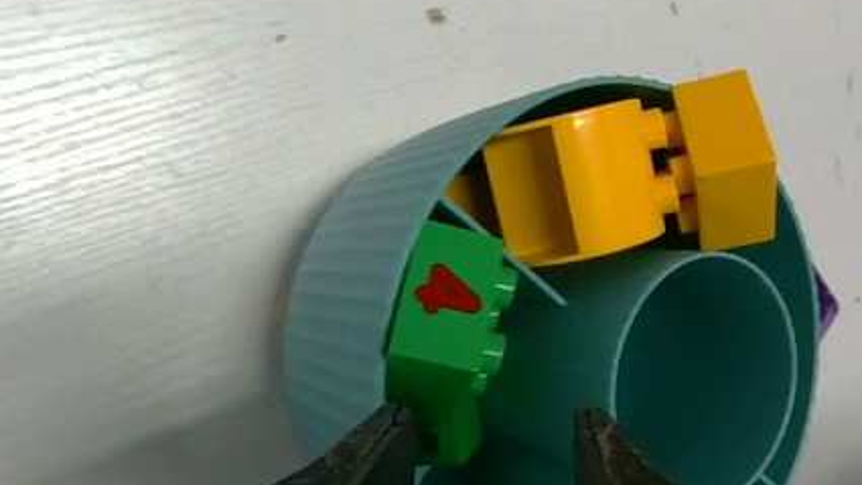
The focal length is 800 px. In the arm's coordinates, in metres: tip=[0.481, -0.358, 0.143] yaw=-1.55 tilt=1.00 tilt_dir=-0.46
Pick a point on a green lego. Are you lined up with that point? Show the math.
Green lego: pixel (445, 333)
Going straight down, the gripper lands at: (428, 409)
Offset right in the picture ≈ 0.000 m
Offset up in the picture ≈ 0.017 m
Picture right, in the arm's axes = (cos(yaw), sin(yaw)) = (cos(-1.55), sin(-1.55)) = (0.021, -1.000)
Picture up, in the arm's axes = (-sin(yaw), cos(yaw)) = (1.000, 0.021)
Move = offset right × picture right + offset up × picture up = 0.000 × (0.021, -1.000) + 0.017 × (1.000, 0.021) = (0.017, 0.000) m
New position = tip + move = (0.481, -0.358) + (0.017, 0.000) = (0.498, -0.358) m
Distance to move = √(0.017² + 0.000²) = 0.017 m
Lined up (within 0.02 m)? 0.017 < 0.02, so yes
